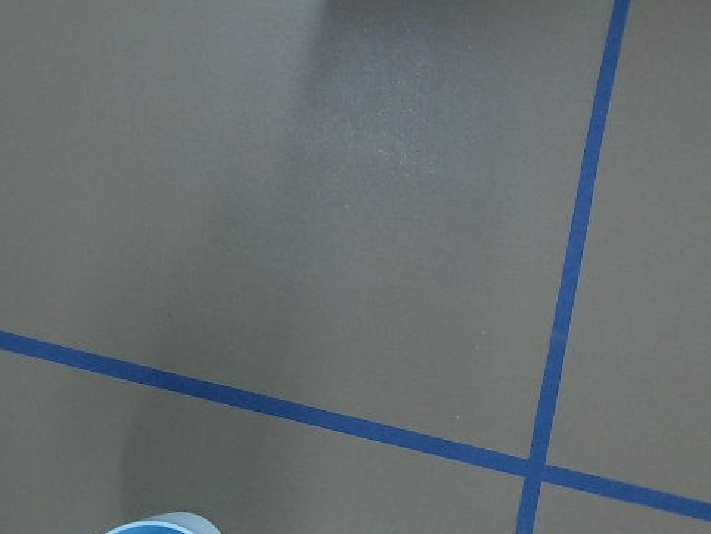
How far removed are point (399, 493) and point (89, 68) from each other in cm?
31.7

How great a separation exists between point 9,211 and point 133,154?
3.18 inches

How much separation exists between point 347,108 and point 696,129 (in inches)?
8.69

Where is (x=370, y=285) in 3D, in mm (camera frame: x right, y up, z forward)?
(9, -11, 407)

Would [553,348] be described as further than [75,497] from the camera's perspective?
Yes

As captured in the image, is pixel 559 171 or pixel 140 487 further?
pixel 559 171

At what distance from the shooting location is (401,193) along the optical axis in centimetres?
41.8

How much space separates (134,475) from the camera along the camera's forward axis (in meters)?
0.376

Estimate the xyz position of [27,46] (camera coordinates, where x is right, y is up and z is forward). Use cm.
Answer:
(-20.5, 13.8, 41.4)

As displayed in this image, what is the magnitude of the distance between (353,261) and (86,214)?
162mm

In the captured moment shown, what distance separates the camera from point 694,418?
409 mm

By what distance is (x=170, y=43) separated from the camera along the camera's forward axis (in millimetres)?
422

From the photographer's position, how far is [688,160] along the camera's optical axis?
17.19 inches

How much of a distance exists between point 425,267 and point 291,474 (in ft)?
0.470

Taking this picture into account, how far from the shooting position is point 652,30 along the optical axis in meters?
0.450

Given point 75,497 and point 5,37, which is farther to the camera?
point 5,37

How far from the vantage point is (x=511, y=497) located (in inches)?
15.45

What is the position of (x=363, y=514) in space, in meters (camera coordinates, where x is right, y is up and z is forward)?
(0.004, -0.139, 0.384)

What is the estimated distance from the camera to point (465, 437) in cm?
39.6

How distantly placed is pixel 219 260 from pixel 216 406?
85mm

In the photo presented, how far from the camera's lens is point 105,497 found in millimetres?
373
